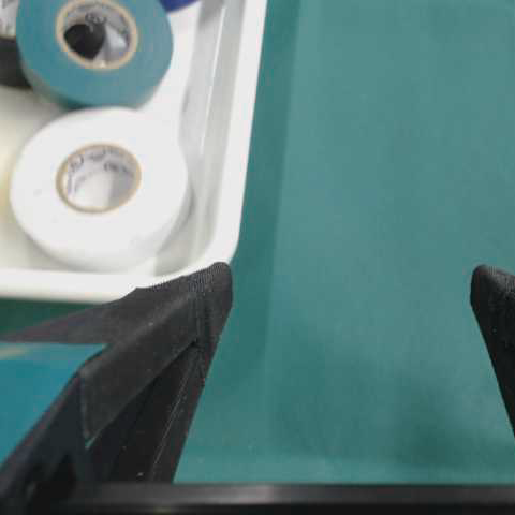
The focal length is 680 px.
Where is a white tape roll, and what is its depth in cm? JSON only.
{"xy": [100, 181], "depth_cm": 32.1}
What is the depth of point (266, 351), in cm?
28.9
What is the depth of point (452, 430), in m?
0.279
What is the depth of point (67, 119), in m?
0.311
